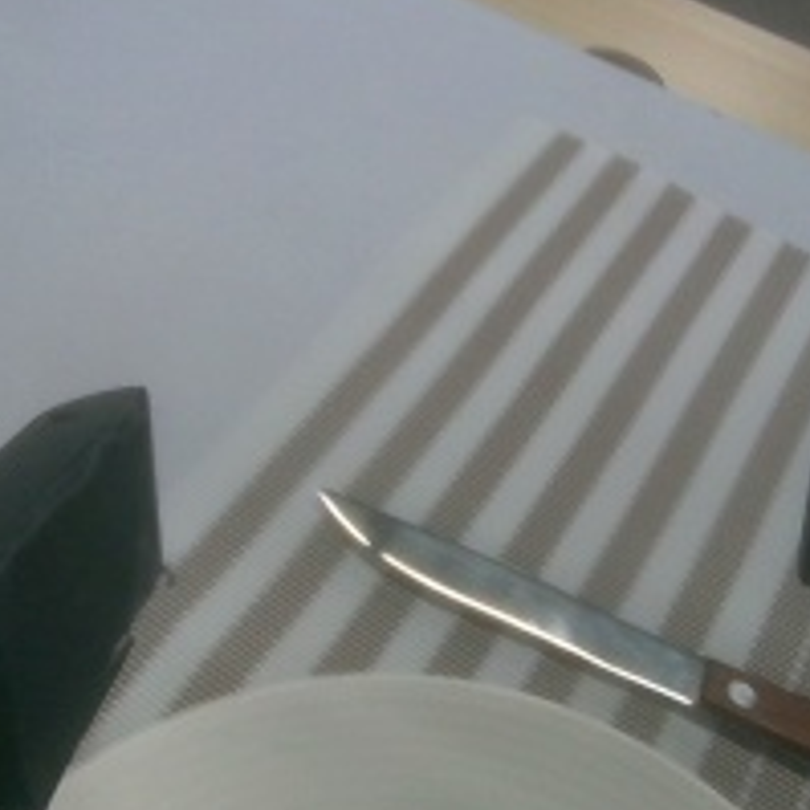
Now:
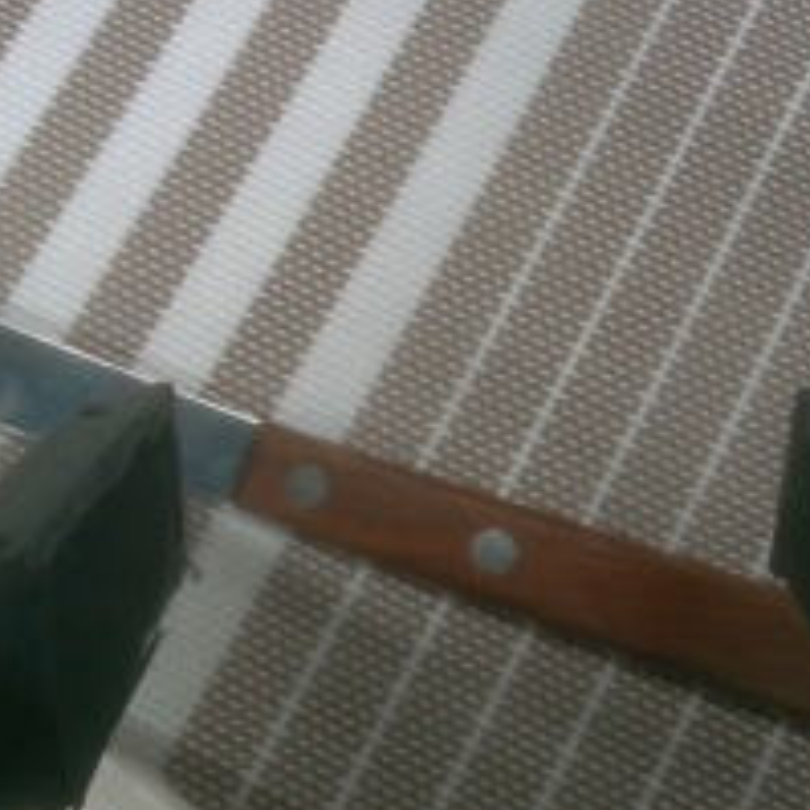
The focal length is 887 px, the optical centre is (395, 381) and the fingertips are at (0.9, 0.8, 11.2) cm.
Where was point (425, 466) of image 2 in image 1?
[794, 687]
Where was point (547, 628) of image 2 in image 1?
out of view
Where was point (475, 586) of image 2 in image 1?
out of view
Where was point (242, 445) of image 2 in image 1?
[697, 670]
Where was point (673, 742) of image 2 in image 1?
out of view
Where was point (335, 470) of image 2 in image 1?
[751, 683]
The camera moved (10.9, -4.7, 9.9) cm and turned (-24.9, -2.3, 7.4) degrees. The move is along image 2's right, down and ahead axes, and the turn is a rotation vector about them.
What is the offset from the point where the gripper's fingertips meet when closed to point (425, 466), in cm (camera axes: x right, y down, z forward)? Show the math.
In image 1: (794, 687)
Lens distortion: small
With the camera's turn undone = (794, 687) rotated by (24.9, 2.3, -7.4) degrees = (832, 238)
Parallax in x = 832 − 425 = 407 px
Pixels from centre = 832 − 395 = 437 px
Depth = (focal length × move right − pixels from centre × move ahead) / parallax = (887 × 10.9 − 437 × 9.9) / 407 = (9668.3 − 4326.3) / 407 = 5342 / 407 = 13.1 cm
Right of the camera = (x − centre x) × depth / focal length = (425 − 395) × 13.1 / 887 = 0.4 cm
Down from the camera = (y − centre y) × depth / focal length = (466 − 381) × 13.1 / 887 = 1.3 cm
From the fingertips = (right, down, depth) − fingertips = (0.4, 1.3, 13.1) − (0.9, 0.8, 11.2) = (-0.5, 0.5, 1.9) cm
Is that point where the fingertips would close? no
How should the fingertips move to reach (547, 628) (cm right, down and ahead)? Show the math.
In image 1: out of view, so can't triangulate
Estimated depth ≈ 12.4 cm
Right of the camera = (x − centre x) × depth / focal length = (547 − 395) × 12.4 / 887 = 2.1 cm
Down from the camera = (y − centre y) × depth / focal length = (628 − 381) × 12.4 / 887 = 3.5 cm
From the fingertips = (right, down, depth) − fingertips = (2.1, 3.5, 12.4) − (0.9, 0.8, 11.2) = (1.2, 2.7, 1.2) cm
Is that point where the fingertips would close? no
